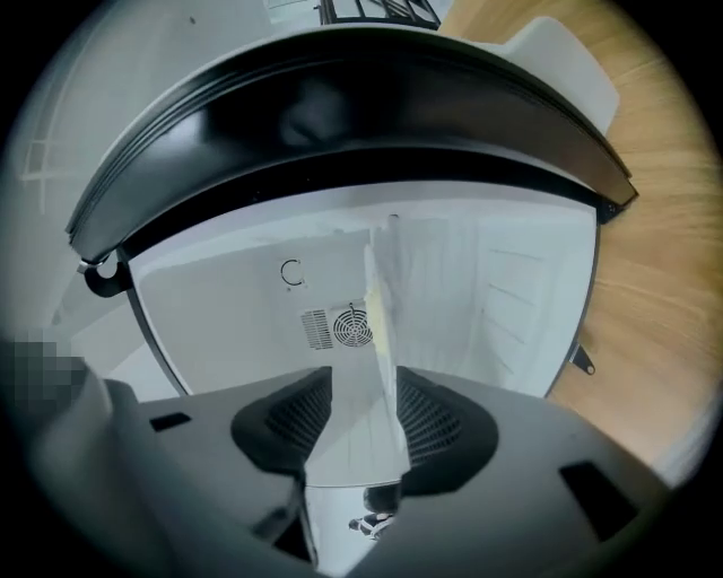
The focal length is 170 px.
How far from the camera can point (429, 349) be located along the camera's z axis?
0.314m

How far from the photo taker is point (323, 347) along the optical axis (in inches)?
12.77

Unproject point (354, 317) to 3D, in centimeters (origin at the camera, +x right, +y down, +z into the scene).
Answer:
(-1.4, 5.8, 30.7)

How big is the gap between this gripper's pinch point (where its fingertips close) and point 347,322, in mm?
204

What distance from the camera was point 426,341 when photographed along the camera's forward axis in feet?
1.015

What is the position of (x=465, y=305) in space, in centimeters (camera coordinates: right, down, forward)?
(19.8, 3.6, 29.4)

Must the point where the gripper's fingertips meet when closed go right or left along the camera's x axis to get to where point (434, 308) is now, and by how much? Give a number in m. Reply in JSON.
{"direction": "right", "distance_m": 0.139}

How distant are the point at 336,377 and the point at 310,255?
261 millimetres

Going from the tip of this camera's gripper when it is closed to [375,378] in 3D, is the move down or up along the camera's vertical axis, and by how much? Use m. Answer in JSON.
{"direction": "down", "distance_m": 0.147}

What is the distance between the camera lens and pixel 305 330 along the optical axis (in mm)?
313

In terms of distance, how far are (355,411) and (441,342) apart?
22.6cm

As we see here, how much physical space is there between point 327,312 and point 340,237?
0.134 m

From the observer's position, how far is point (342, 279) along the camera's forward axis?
0.942ft

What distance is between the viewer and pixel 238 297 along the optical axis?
28.8 cm

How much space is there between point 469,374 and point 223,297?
54.1 cm

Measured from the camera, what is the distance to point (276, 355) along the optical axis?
0.324 metres

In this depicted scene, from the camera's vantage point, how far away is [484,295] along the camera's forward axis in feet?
0.881

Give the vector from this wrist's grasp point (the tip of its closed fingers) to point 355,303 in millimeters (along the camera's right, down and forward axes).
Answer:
(-5, -23, 193)

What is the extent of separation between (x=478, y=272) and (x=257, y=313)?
0.419 m

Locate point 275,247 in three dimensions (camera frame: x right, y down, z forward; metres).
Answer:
(-0.145, -0.065, 0.265)

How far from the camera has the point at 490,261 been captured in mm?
240

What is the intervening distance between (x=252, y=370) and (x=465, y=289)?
0.487m
